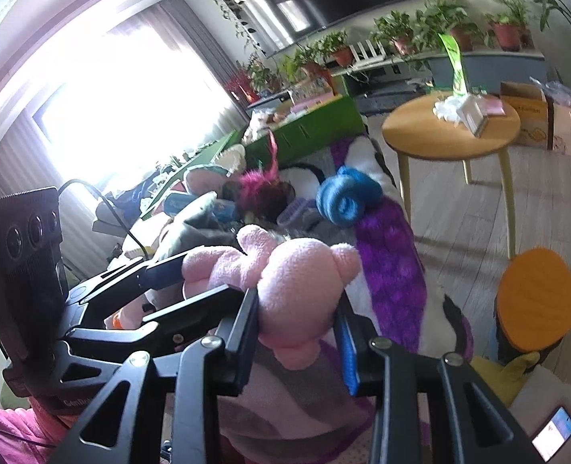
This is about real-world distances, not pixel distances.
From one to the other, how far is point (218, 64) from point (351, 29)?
69.59 inches

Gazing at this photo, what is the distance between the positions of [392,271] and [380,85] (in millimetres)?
1765

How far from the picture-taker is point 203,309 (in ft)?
0.342

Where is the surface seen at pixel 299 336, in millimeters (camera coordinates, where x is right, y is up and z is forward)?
(6, -46, 101)

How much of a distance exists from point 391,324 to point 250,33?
2.595 meters

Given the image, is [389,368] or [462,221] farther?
[462,221]

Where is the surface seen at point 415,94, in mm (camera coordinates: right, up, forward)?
(766, 828, 1145)

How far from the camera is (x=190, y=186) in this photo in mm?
323

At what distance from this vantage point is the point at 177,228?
0.232 meters

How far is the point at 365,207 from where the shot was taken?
23.5 cm

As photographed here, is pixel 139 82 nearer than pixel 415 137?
No

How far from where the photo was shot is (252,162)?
0.433 metres

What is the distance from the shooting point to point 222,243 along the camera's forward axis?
8.85 inches

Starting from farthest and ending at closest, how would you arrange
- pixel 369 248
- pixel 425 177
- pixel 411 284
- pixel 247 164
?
pixel 425 177
pixel 247 164
pixel 369 248
pixel 411 284

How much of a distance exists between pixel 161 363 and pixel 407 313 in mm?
150

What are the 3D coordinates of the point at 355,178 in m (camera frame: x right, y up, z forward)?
(0.066, 0.051, 0.224)

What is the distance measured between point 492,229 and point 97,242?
3161 millimetres

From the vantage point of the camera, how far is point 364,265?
0.646 ft

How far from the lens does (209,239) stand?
22.5 cm

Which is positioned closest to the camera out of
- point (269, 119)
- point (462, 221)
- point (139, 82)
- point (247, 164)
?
point (247, 164)

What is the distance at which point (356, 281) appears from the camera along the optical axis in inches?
7.53

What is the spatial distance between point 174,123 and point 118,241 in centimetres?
146.7
